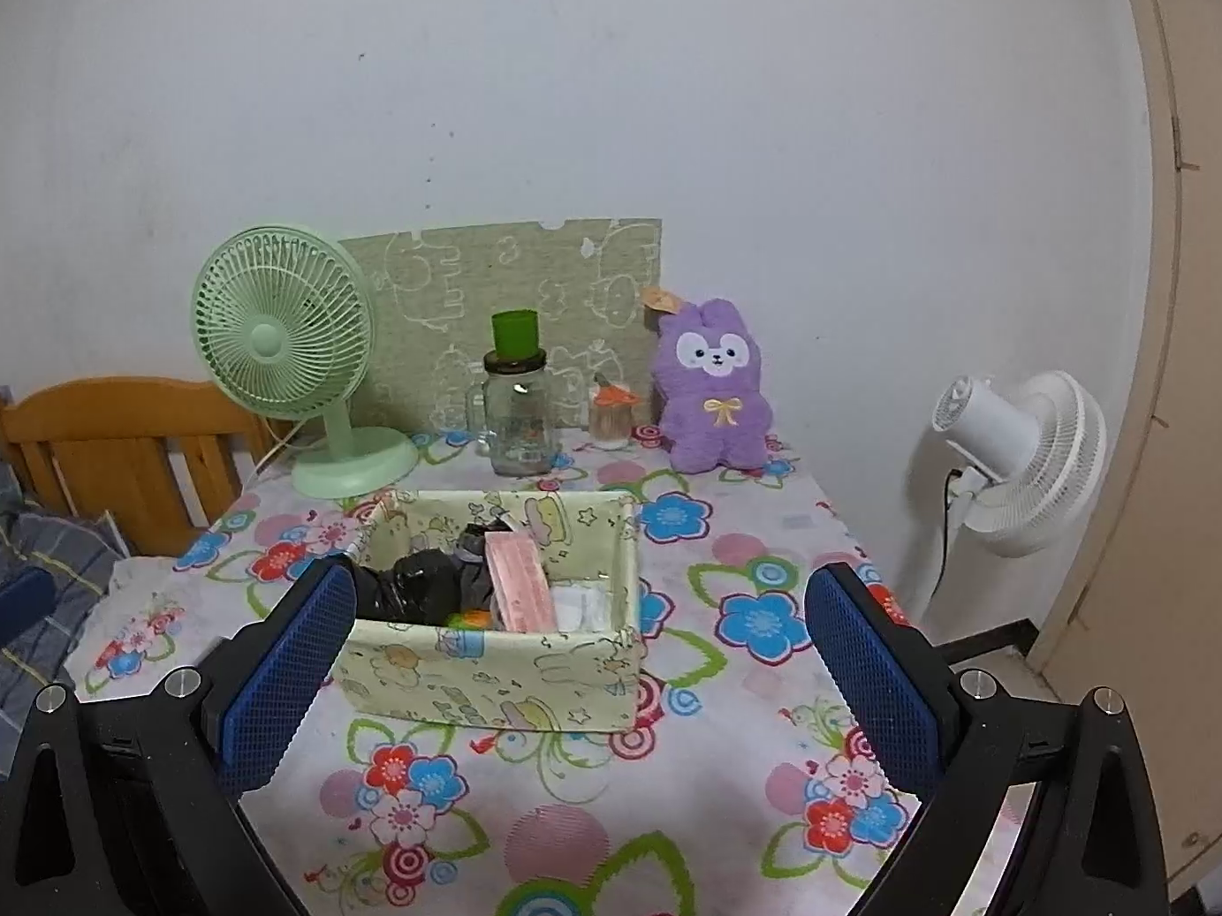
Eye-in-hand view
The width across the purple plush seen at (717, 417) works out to 12 cm.
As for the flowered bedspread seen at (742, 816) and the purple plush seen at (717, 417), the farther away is the purple plush.
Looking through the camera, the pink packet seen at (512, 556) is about 35 cm away.
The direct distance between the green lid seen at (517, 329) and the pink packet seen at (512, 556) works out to 30 cm.
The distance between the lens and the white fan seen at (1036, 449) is 55 cm.
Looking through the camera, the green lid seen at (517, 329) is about 58 cm away.
